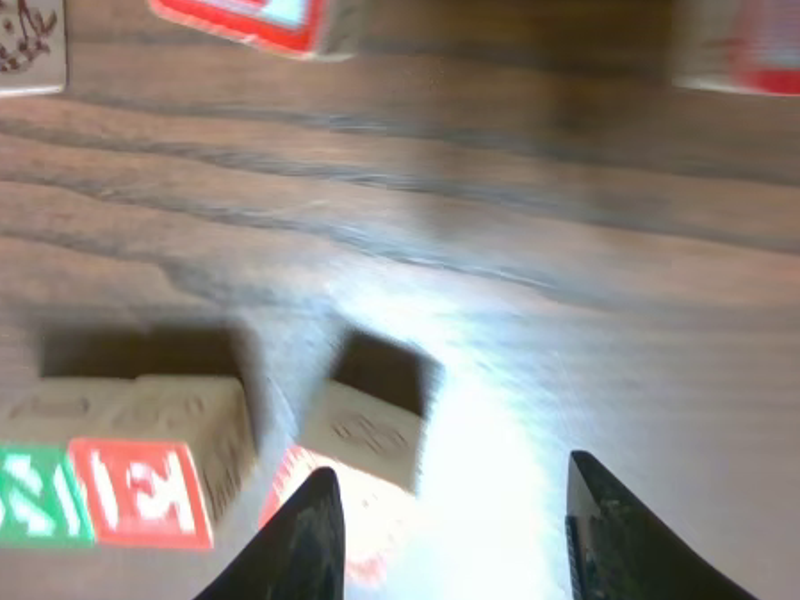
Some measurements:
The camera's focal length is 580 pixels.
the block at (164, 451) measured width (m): 0.04
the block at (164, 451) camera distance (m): 0.13
